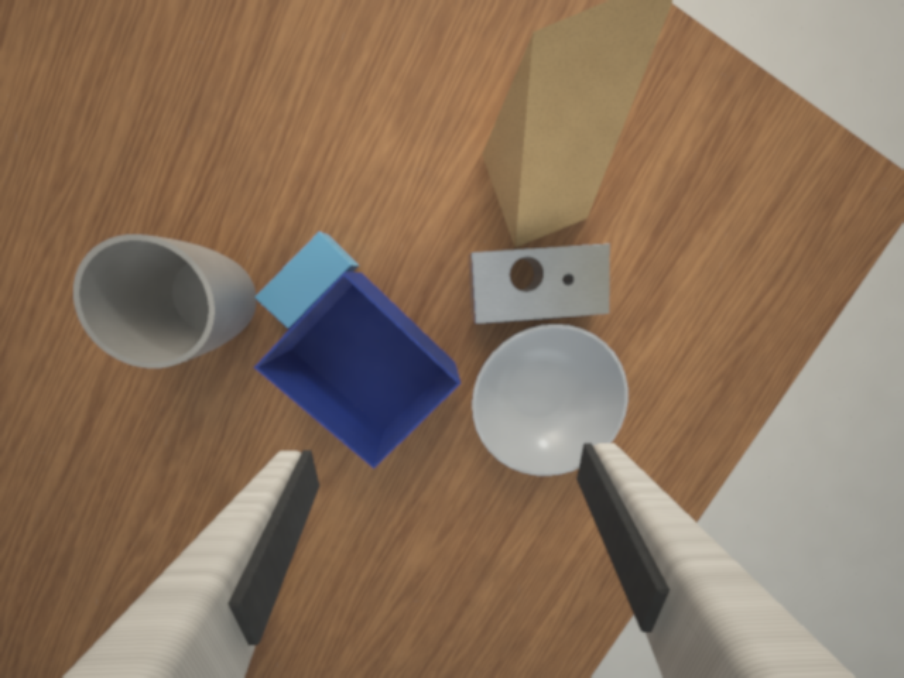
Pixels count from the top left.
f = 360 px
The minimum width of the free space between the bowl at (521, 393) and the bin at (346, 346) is 2.0 centimeters.
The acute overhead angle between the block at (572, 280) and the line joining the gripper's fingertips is 3 deg.
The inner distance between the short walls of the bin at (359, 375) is 13.7 centimeters.
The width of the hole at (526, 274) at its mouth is 3.5 centimeters.
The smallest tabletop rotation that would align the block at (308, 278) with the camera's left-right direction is 44 deg.
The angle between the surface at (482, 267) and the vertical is 90 deg.
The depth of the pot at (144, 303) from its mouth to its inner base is 9.0 centimeters.
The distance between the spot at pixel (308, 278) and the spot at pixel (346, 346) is 8.5 centimeters.
